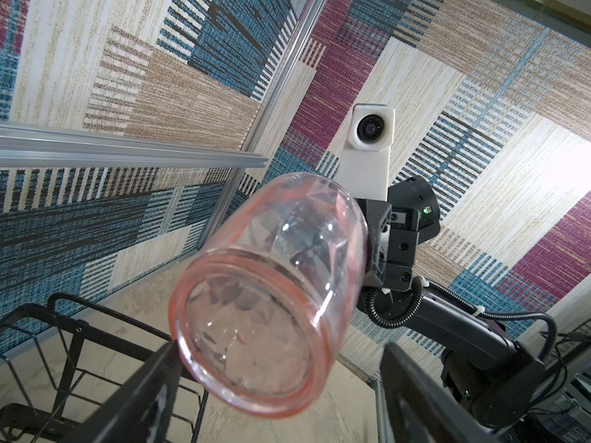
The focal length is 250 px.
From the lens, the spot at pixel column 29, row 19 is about 0.21m away.
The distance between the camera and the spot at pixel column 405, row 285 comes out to 0.22m.
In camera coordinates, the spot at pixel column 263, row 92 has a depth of 0.69m.
